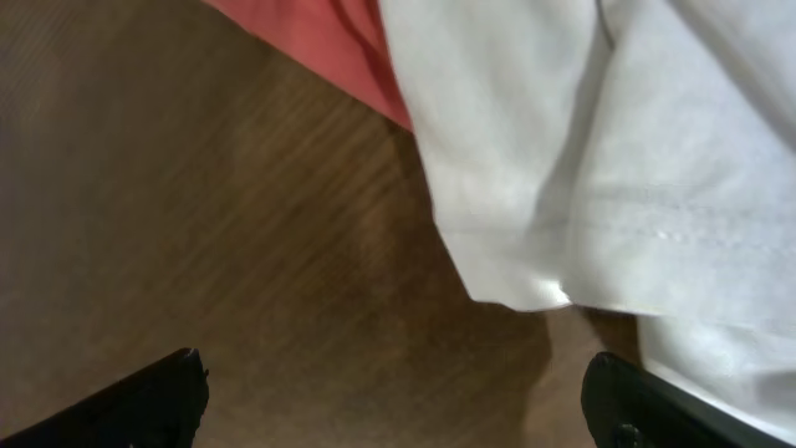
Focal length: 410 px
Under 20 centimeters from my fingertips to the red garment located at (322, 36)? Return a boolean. True
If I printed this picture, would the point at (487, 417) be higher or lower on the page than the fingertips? Lower
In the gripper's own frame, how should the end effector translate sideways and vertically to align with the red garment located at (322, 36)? 2.1 centimeters to the left, 7.2 centimeters up
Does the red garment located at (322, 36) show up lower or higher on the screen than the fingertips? Higher
